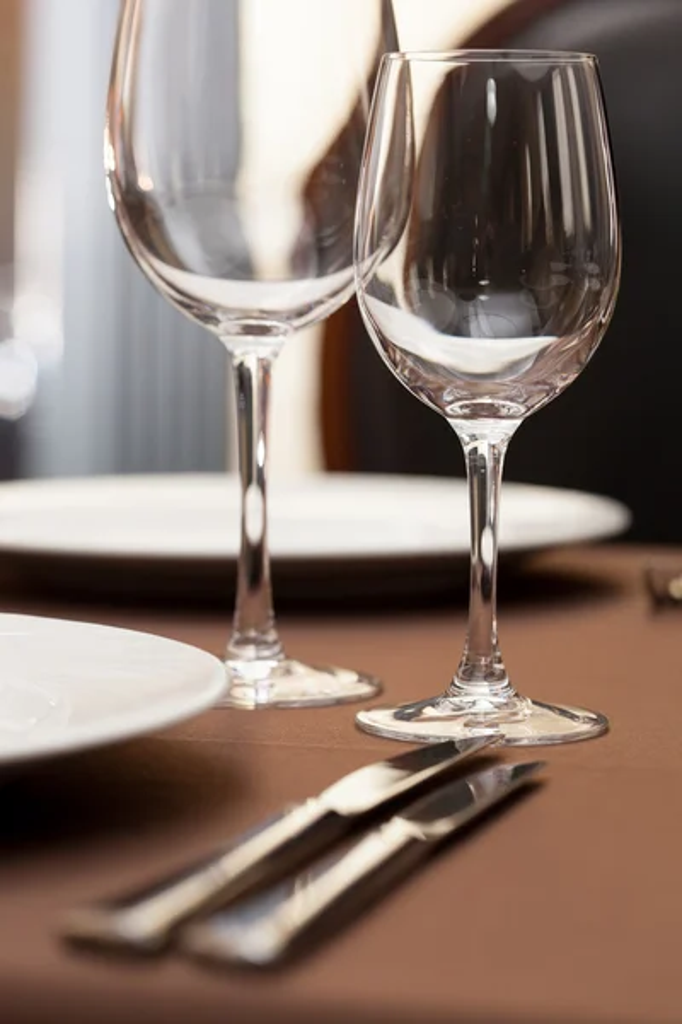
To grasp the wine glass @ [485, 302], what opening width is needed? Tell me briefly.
About 0.07 metres.

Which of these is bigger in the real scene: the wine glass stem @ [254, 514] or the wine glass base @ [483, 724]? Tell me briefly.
The wine glass stem is physically larger.

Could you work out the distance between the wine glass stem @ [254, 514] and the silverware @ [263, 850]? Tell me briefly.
The distance is about 0.30 metres.

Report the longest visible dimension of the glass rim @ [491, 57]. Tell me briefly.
Estimated 0.06 metres.

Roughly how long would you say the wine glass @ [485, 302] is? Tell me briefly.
My estimate is 0.20 metres.

